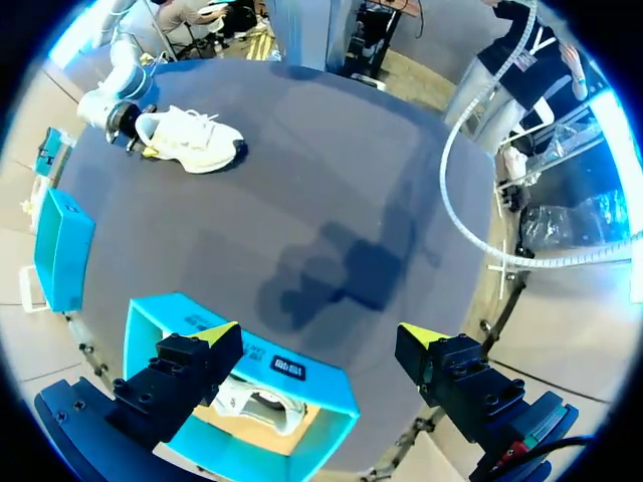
Distance from the spot at pixel (338, 369) to the spot at pixel (464, 266)?
A) 35 centimetres
B) 24 centimetres
Answer:
A
What's the extra depth of the spot at pixel (239, 253) beyond the spot at pixel (249, 413)?
A) 12 centimetres
B) 26 centimetres
Answer:
A
Report the depth value at the spot at pixel (362, 422).
A) 34 centimetres
B) 13 centimetres
C) 21 centimetres
D) 8 centimetres
Answer:
A
